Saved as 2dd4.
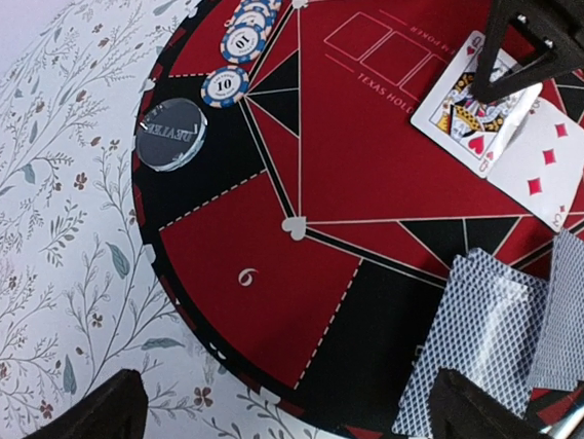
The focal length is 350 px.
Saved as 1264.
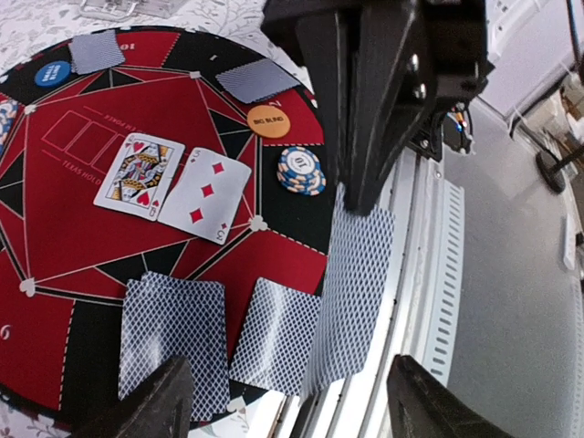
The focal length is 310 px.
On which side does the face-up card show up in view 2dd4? right
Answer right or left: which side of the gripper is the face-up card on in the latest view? left
